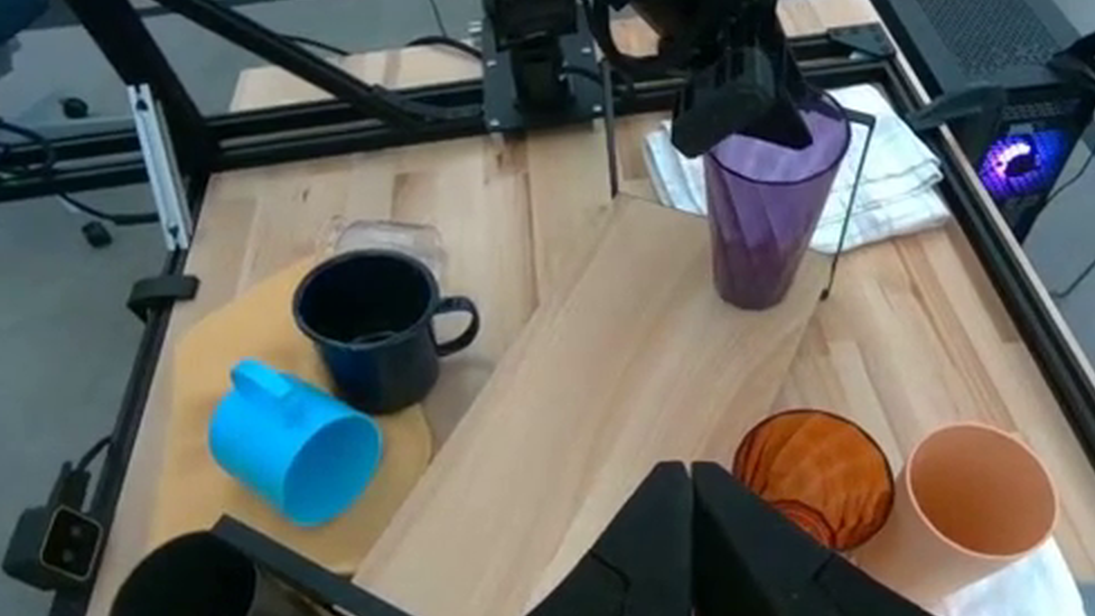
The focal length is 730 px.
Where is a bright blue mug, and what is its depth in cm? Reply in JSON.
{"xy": [292, 440], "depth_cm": 46.8}
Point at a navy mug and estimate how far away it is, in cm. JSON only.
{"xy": [368, 294], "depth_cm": 56.7}
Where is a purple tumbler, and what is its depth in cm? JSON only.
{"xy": [746, 204], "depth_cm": 45.3}
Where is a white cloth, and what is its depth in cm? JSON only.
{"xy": [899, 207], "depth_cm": 65.5}
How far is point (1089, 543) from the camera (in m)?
0.487
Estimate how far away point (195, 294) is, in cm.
66.7
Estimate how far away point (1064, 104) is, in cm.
106.9
